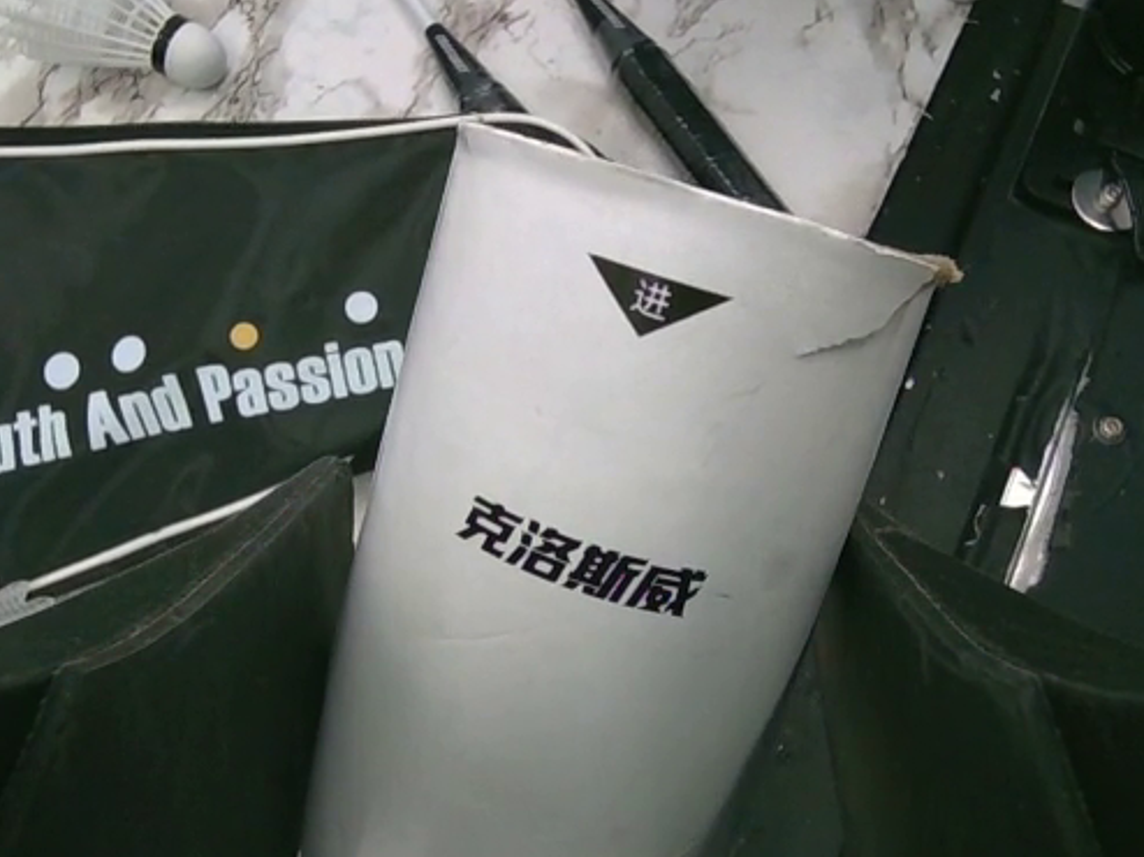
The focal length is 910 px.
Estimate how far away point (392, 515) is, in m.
0.10
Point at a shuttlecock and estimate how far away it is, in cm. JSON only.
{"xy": [77, 5], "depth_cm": 36.6}
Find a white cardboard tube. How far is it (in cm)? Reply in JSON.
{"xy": [654, 367], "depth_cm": 8.8}
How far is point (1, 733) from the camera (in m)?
0.06
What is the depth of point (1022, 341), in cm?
35.4
